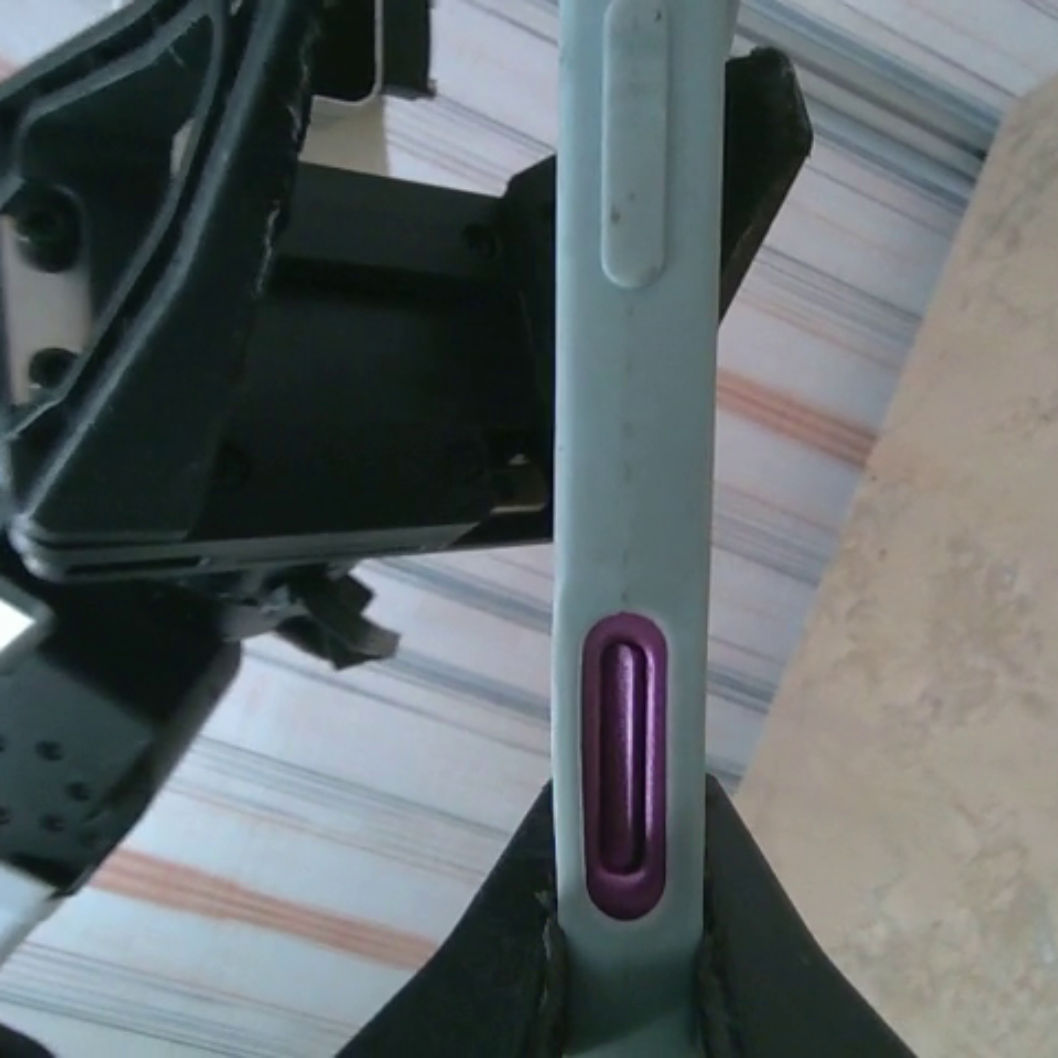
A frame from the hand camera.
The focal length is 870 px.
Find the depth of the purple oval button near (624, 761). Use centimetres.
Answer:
Maybe 6.6 cm.
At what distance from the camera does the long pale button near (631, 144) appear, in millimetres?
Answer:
The depth is 59 mm.
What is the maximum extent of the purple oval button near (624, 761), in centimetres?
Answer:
around 2.4 cm
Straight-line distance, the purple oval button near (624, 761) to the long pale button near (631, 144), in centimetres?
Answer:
They're about 4.5 cm apart.
